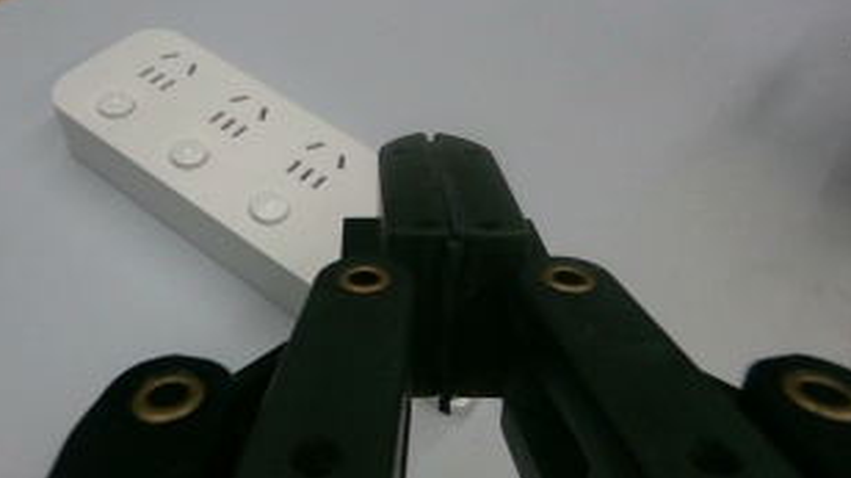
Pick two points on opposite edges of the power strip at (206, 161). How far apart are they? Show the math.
Physical size ≈ 7.1 cm
Edges: (165, 219), (261, 87)
Size in the image = √((261 - 165)² + (219 - 87)²) = 163 px
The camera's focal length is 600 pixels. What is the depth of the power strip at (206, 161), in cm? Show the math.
Distance = focal length × physical size / size in the image = 600 × 7.1 / 163 = 26.1 cm
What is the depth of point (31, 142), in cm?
27.6
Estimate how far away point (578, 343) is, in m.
0.07
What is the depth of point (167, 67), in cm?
27.0
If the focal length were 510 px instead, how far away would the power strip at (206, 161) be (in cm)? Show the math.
Distance = focal length × physical size / size in the image = 510 × 7.1 / 163 = 22.2 cm
